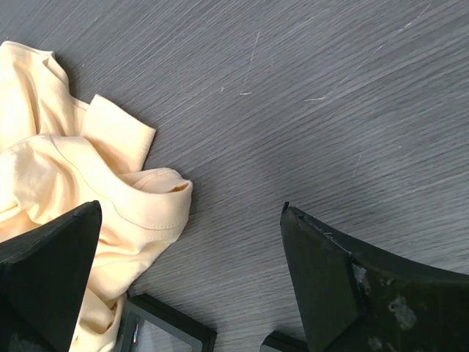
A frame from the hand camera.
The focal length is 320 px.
Say whether the arm needs to shift left or right to align with the garment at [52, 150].
(1) right
(2) left

(2)

How far does the arm still need to advance before the fingertips are even with the garment?
(1) 192 mm
(2) 107 mm

(2)

